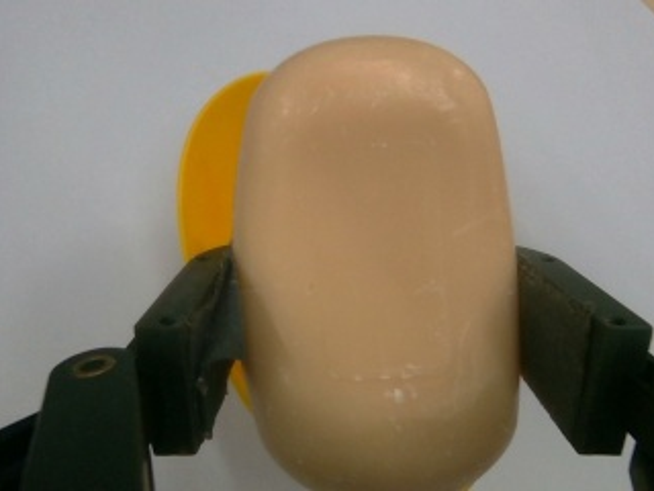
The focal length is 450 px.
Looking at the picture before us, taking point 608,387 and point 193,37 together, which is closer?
point 608,387

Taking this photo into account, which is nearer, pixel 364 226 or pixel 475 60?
pixel 364 226

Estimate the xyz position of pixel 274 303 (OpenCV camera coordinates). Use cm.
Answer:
(-0.9, 1.0, 7.5)

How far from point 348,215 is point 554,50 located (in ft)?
0.72

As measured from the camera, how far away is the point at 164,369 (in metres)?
0.06

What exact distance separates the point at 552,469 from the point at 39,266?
20.4cm

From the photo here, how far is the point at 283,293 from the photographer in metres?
0.07

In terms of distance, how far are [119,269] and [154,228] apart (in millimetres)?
21

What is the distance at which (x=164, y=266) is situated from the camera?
0.17 meters

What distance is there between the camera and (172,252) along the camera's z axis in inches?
6.93

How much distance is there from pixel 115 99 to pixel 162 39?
39 millimetres

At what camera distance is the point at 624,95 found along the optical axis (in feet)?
0.73

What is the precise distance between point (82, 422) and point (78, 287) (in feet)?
0.43

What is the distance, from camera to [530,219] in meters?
0.19

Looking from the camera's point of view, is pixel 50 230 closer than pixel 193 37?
Yes

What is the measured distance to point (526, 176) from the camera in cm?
20.1

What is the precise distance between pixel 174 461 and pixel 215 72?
165mm

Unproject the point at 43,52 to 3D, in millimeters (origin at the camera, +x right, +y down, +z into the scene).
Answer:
(-131, -90, 205)

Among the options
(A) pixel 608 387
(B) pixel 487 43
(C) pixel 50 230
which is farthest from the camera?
(B) pixel 487 43

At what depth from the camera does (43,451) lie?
0.159 ft

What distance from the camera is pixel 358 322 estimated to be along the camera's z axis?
7.3 centimetres

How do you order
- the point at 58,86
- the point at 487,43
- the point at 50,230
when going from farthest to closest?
the point at 487,43 > the point at 58,86 > the point at 50,230

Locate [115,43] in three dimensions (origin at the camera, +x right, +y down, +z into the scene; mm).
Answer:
(-100, -96, 210)
